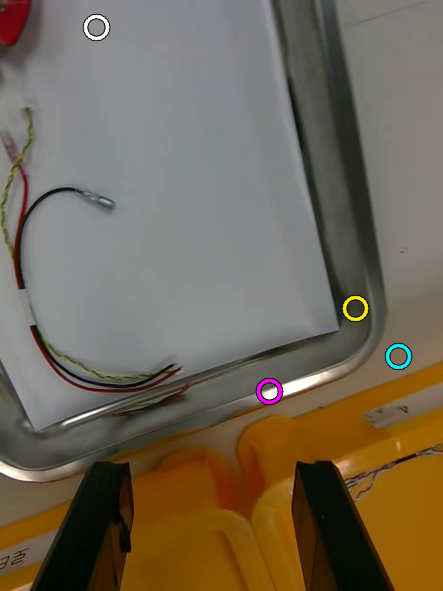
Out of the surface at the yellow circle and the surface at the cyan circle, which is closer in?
the surface at the yellow circle
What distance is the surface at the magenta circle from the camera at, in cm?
22.8 centimetres
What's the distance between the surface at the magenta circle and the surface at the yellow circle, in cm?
7.6 centimetres
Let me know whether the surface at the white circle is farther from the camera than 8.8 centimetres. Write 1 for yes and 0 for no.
1
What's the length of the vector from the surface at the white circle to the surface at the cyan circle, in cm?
28.2 centimetres
